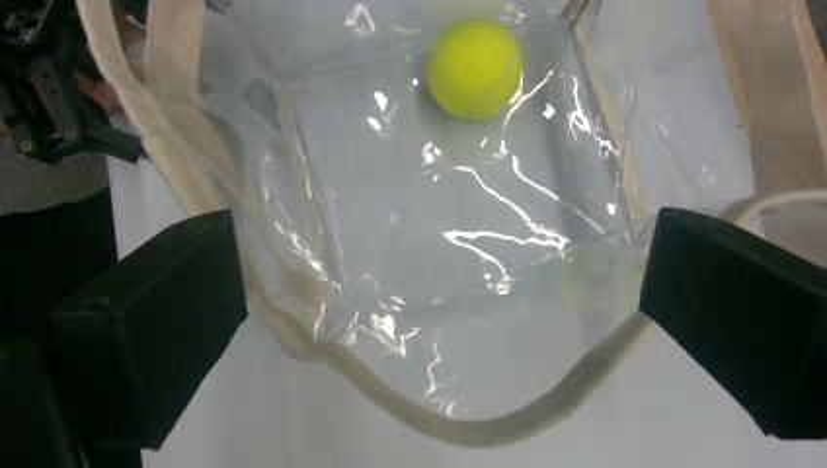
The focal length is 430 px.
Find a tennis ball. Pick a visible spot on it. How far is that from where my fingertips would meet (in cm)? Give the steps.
Where the fingertips would meet: at (446, 258), depth ~ 11.2 cm
Tennis ball: at (474, 61), depth ~ 28.7 cm
Ahead = object depth - fingertip depth = 28.7 - 11.2 = 17.5 cm
Right of the fingertips ~ 3.3 cm
Down from the fingertips ~ -12.3 cm
Distance = sqrt(ahead**2 + right**2 + down**2) = sqrt(17.5**2 + 3.3**2 + (-12.3)**2) = 21.6 cm
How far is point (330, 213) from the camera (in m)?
0.329
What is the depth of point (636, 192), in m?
0.326
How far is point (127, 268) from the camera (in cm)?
6.5
